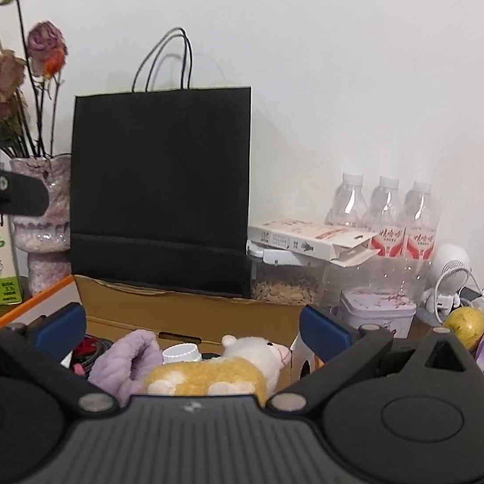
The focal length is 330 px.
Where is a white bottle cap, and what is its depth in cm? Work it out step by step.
Pixel: (180, 352)
Endpoints: (162, 354), (199, 351)
Apparent span = √((199 − 162)² + (354 − 351)²) = 37 px
Real span ≈ 3.8 cm
Depth = focal length × real span / apparent span = 330 × 3.8 / 37 = 33.9 cm
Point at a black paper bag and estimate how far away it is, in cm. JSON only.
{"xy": [160, 193], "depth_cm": 42.2}
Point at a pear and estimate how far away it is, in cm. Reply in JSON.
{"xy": [464, 321], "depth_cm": 31.5}
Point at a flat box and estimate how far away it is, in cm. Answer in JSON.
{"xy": [308, 239], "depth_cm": 37.8}
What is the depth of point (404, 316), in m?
0.368
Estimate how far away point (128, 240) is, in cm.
44.5
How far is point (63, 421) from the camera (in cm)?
4.8
